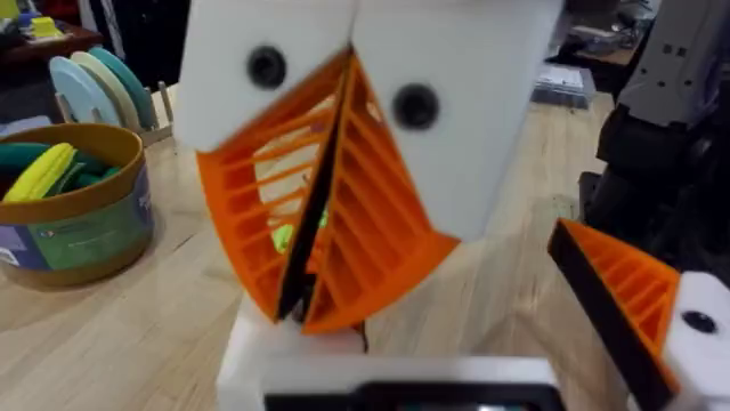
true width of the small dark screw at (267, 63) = 1.1 centimeters.
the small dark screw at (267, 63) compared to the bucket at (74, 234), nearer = The small dark screw.
